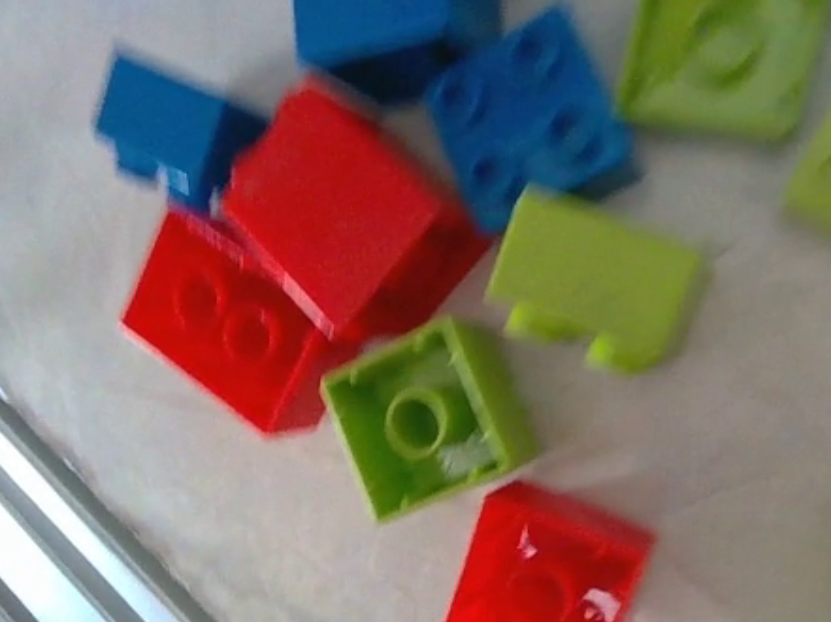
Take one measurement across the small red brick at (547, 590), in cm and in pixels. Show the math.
True span ≈ 3.2 cm
Endpoints: (465, 557), (624, 621)
Span in the image = √((624 − 465)² + (621 − 557)²) = 171 px
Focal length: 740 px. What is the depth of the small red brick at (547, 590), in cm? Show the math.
Depth = focal length × true span ÷ span in the image = 740 × 3.2 ÷ 171 = 13.8 cm
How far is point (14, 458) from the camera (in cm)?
21.5
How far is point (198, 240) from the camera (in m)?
0.160
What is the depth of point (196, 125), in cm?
14.7
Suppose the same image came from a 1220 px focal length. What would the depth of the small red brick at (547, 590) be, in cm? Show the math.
Depth = focal length × true span ÷ span in the image = 1220 × 3.2 ÷ 171 = 22.8 cm
